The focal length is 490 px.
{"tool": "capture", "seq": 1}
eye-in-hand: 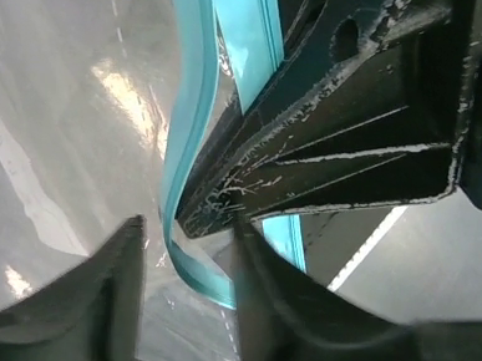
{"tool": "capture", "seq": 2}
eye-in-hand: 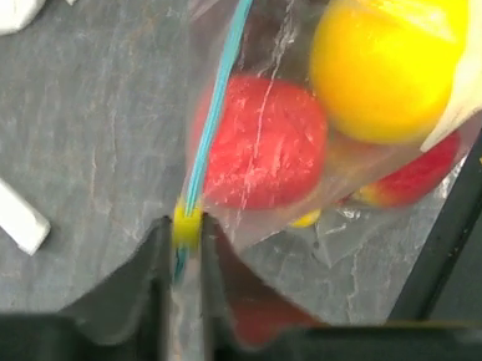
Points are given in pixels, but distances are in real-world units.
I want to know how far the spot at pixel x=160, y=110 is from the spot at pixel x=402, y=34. Roughly 26.9cm
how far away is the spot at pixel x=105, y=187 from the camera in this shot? Roughly 43.4cm
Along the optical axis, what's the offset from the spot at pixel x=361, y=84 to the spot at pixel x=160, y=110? Roughly 22.0cm
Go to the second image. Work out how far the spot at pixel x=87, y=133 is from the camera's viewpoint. Roughly 45.3cm
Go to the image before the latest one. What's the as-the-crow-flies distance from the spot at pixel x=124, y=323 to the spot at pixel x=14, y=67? Roughly 25.5cm
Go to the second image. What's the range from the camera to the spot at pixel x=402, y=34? Roughly 20.3cm
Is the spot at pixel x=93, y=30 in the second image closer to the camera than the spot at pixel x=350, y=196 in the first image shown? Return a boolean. False
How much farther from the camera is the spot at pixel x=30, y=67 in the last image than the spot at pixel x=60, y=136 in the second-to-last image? 16.7cm
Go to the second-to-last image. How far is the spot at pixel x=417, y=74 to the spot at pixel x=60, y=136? Roughly 26.2cm
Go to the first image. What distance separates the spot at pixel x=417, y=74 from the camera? Roughly 12.6cm
